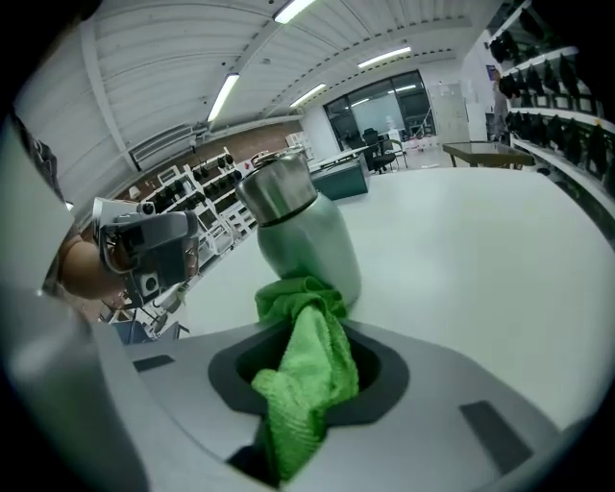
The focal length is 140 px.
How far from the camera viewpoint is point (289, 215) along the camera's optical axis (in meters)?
0.09

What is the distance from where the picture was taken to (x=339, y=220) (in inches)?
4.11

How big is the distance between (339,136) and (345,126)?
0.44 meters

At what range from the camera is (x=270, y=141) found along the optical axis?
3941 mm

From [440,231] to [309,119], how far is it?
247.94 inches

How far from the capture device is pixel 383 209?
24.6cm

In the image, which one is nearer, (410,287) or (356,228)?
(410,287)

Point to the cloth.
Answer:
(306,370)

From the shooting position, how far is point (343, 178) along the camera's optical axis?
33.1cm

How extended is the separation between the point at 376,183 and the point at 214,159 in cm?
356.0

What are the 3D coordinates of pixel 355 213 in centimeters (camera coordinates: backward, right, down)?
(-27.5, 8.4, -6.3)

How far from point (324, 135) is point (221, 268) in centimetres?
596.4

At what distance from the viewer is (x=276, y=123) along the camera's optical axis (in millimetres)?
3964

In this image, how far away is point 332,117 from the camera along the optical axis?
164.46 inches

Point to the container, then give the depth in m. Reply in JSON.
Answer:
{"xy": [306, 235], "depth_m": 0.092}

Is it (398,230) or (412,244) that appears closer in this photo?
(412,244)

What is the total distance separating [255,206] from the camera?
8.5cm

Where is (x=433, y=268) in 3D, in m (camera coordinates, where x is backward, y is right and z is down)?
(-0.122, 0.124, 0.023)

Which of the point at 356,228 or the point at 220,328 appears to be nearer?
the point at 220,328
